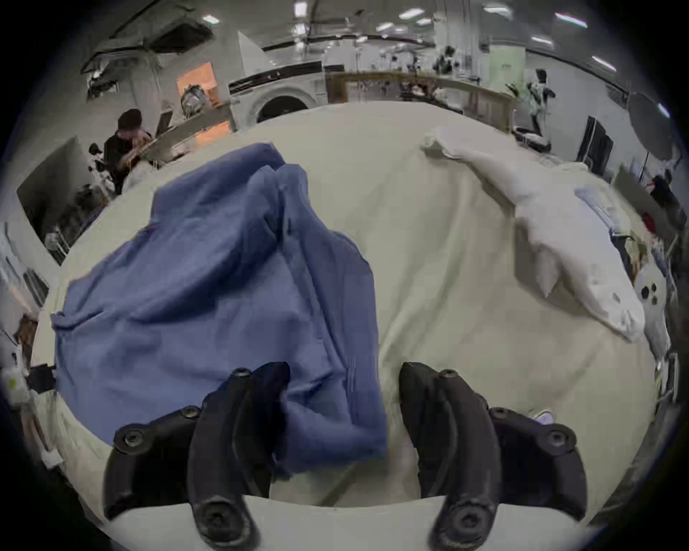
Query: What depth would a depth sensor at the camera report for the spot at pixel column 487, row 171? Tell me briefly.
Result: Along the camera's viewing axis, the spot at pixel column 487, row 171 is 161 millimetres out.
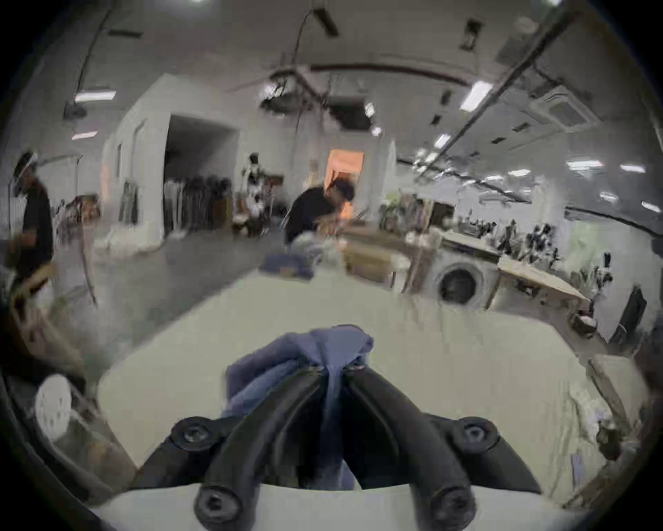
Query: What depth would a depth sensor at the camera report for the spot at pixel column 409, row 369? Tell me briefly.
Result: Along the camera's viewing axis, the spot at pixel column 409, row 369 is 550 millimetres out.
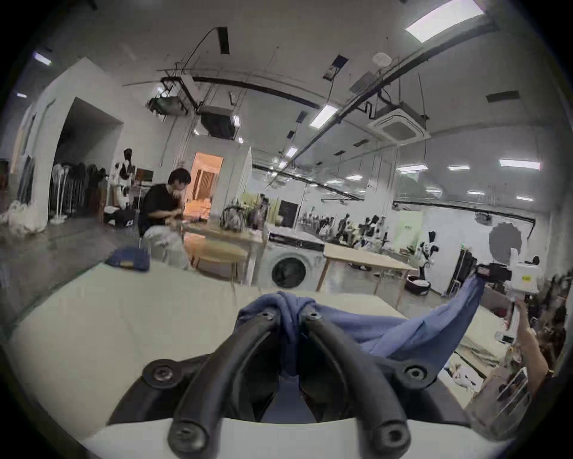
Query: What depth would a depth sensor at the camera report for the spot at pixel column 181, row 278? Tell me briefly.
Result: Along the camera's viewing axis, the spot at pixel column 181, row 278 is 825 millimetres out.
